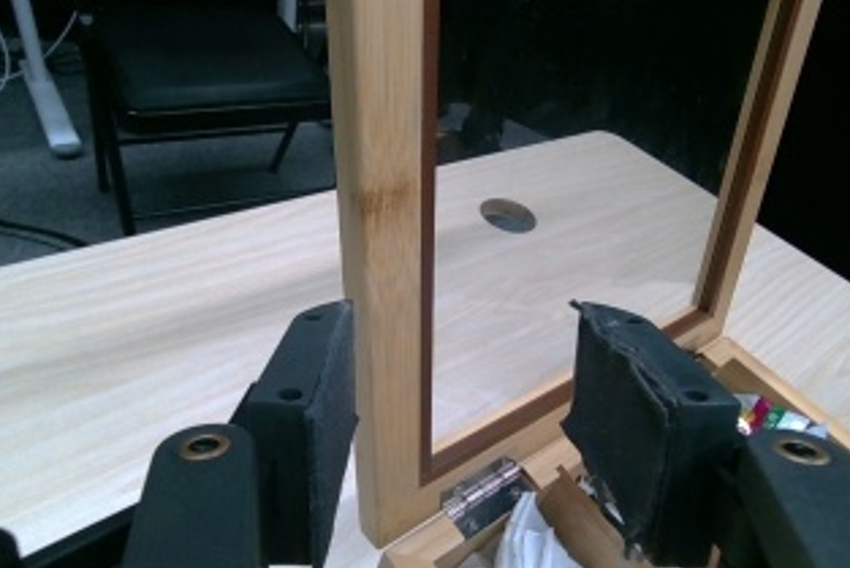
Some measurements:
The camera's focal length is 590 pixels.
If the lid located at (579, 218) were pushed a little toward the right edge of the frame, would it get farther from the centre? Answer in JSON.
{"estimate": "yes"}
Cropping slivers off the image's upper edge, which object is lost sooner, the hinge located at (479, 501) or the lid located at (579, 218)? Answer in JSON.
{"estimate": "the lid"}
